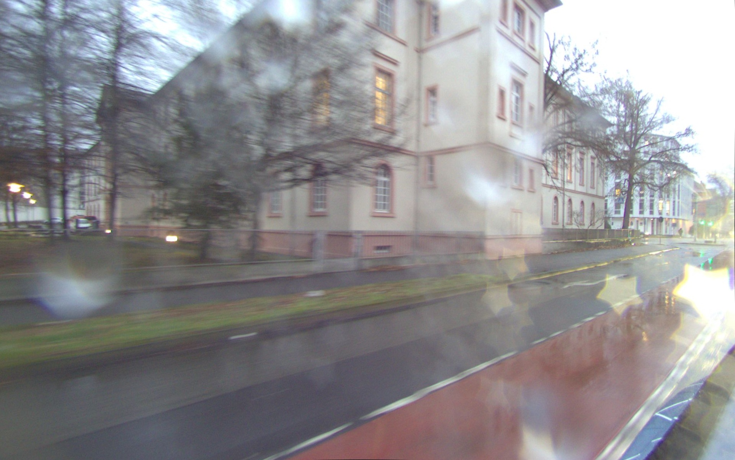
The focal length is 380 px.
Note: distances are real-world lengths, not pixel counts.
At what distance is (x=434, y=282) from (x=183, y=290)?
5.69m

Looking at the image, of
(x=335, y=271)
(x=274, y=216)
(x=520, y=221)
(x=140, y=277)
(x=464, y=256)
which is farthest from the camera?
(x=274, y=216)

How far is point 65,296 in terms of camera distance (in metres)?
7.04

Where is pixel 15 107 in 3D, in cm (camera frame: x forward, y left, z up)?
(946, 863, 282)

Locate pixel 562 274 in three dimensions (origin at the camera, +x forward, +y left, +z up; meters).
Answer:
(13.07, -6.87, -1.61)

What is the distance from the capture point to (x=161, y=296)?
7282mm

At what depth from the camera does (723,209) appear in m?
69.5

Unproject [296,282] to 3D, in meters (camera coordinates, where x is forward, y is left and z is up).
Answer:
(9.29, 1.62, -1.35)

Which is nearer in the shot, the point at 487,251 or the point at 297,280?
the point at 297,280

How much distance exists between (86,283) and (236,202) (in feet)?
22.7

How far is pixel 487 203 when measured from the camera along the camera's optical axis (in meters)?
16.0

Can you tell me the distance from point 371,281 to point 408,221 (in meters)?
8.98

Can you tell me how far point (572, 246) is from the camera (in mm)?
22977

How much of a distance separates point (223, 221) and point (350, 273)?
658 centimetres

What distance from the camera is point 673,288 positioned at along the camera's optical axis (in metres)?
9.67

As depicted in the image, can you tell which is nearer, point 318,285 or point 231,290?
point 231,290

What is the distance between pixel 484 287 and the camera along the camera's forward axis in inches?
389

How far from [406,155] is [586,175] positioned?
28.3 meters

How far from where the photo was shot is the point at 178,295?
7482 mm

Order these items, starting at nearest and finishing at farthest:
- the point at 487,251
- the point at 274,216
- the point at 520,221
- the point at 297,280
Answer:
1. the point at 297,280
2. the point at 487,251
3. the point at 520,221
4. the point at 274,216

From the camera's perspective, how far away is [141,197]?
38.2 metres

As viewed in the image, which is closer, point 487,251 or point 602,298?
point 602,298

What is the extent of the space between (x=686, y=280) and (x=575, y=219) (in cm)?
2622
